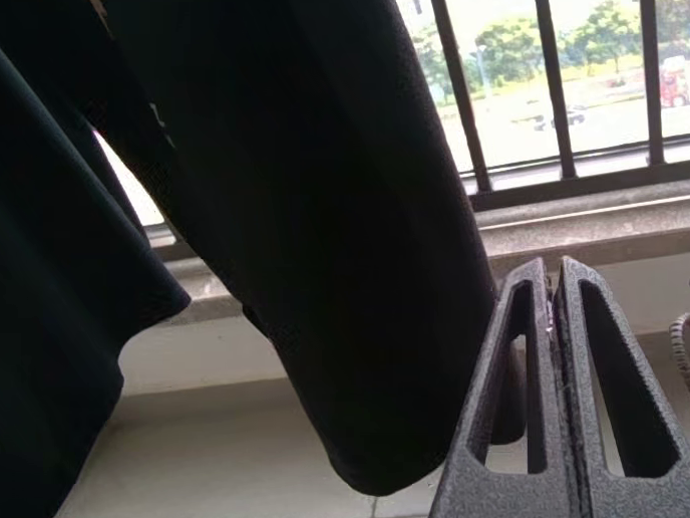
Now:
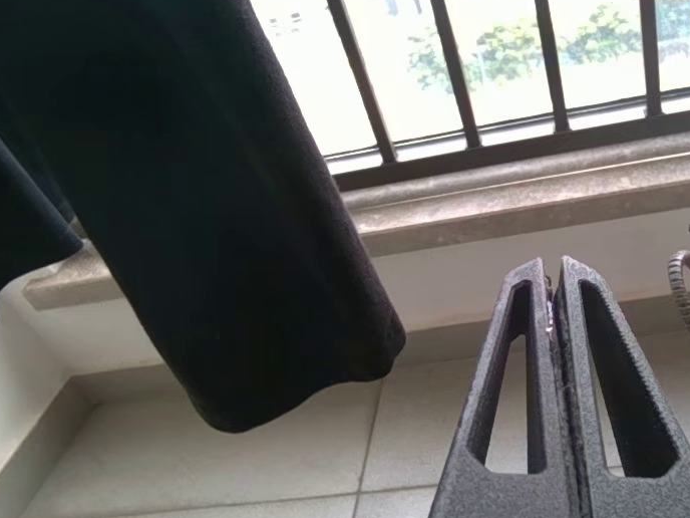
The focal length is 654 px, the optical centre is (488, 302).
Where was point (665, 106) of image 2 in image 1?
[667, 155]
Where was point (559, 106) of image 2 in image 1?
[565, 148]
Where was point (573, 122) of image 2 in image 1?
[579, 168]
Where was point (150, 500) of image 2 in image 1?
out of view
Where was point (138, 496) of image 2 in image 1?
out of view
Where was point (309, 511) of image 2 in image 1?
out of view
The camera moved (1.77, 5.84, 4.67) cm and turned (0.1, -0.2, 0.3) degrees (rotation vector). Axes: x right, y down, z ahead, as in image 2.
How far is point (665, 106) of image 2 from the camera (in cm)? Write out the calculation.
In image 1: (667, 155)
Lens distortion: small
Without the rotation = (667, 155) rotated by (-0.1, 0.2, -0.3) degrees = (669, 155)
Parallax in y = 155 − 106 = 49 px
Pixels from centre = 155 − 302 = -147 px
Depth = (focal length × move down − pixels from centre × move ahead) ÷ parallax = (654 × 5.84 − (-147) × 4.67) ÷ 49 = (3819.36 − (-686.49)) ÷ 49 = 4505.85 ÷ 49 = 92.0 cm
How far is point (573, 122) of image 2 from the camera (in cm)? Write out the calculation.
In image 1: (579, 168)
Lens distortion: small
Without the rotation = (579, 168) rotated by (-0.1, 0.2, -0.3) degrees = (581, 169)
Parallax in y = 169 − 122 = 47 px
Pixels from centre = 169 − 302 = -133 px
Depth = (focal length × move down − pixels from centre × move ahead) ÷ parallax = (654 × 5.84 − (-133) × 4.67) ÷ 47 = (3819.36 − (-621.11)) ÷ 47 = 4440.47 ÷ 47 = 94.5 cm
